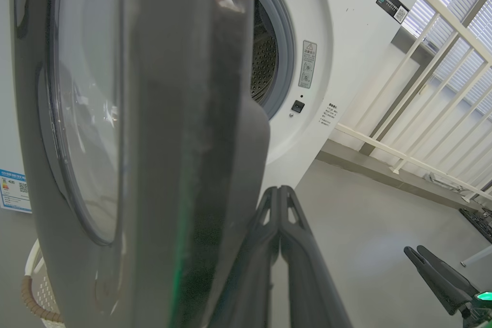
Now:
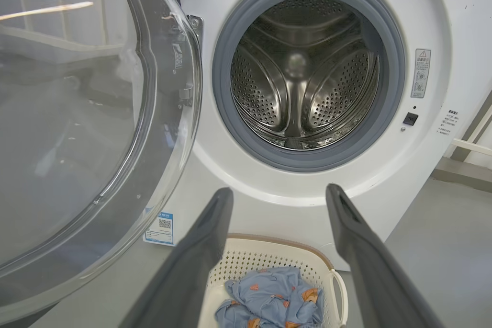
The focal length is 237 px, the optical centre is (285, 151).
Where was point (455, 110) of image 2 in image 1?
[335, 104]
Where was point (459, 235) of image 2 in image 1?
[350, 217]
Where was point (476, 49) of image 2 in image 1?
[354, 51]
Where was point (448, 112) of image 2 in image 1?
[328, 105]
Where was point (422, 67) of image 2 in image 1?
[308, 59]
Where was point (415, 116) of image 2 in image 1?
[302, 104]
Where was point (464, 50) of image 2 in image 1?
[344, 50]
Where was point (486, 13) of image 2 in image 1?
[364, 20]
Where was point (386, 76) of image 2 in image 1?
[277, 62]
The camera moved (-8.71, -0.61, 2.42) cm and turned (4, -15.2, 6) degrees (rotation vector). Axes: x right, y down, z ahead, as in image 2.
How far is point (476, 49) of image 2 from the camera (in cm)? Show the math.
Same point in image 1: (354, 51)
Lens distortion: too large to triangulate
Estimated depth ≈ 35.4 cm
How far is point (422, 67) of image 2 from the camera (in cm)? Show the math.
Same point in image 1: (308, 59)
Lens distortion: small
Corrected for the turn = (308, 59) rotated by (-4, 15.2, -6) degrees = (364, 68)
Shift in x = 364 − 422 = -58 px
Pixels from centre = 364 − 285 = 79 px
Depth = (focal length × move right − pixels from centre × move ahead) ÷ shift = (237 × (-8.71) − 79 × 2.42) ÷ (-58) = (-2064.27 − 191.18) ÷ (-58) = -2255.45 ÷ (-58) = 38.9 cm
